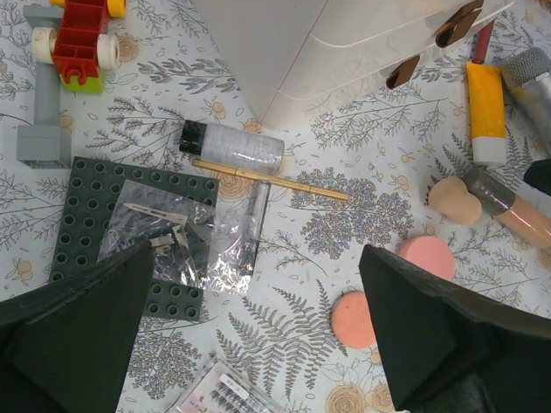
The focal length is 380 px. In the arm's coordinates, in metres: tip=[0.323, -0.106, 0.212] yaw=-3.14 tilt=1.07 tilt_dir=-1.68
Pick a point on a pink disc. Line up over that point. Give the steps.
Pink disc: at (424, 250)
Where the gripper would land: (216, 267)
Offset right in the image ≈ 0.203 m
Offset up in the image ≈ 0.019 m
Image right, in the arm's axes = (cos(yaw), sin(yaw)) = (cos(-3.14), sin(-3.14)) = (-1.000, -0.002)
Image up, in the arm's axes = (-sin(yaw), cos(yaw)) = (0.002, -1.000)
Move = offset right × image right + offset up × image up = 0.203 × (-1.000, -0.002) + 0.019 × (0.002, -1.000) = (-0.203, -0.019) m
Goal = tip + move = (0.323, -0.106) + (-0.203, -0.019) = (0.120, -0.125) m
Distance to move = √((-0.203)² + (-0.019)²) = 0.204 m
Lined up before the move (within 0.02 m)? 0.204 ≥ 0.02, so no
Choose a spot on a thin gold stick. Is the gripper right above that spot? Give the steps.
Thin gold stick: at (209, 165)
Where the gripper would land: (216, 267)
Offset right in the image ≈ -0.009 m
Offset up in the image ≈ 0.093 m
Image right, in the arm's axes = (cos(yaw), sin(yaw)) = (cos(-3.14), sin(-3.14)) = (-1.000, -0.002)
Image up, in the arm's axes = (-sin(yaw), cos(yaw)) = (0.002, -1.000)
Move = offset right × image right + offset up × image up = -0.009 × (-1.000, -0.002) + 0.093 × (0.002, -1.000) = (0.009, -0.093) m
Goal = tip + move = (0.323, -0.106) + (0.009, -0.093) = (0.332, -0.199) m
Distance to move = √(0.009² + (-0.093)²) = 0.093 m
Lined up (within 0.02 m)? 0.093 ≥ 0.02, so no
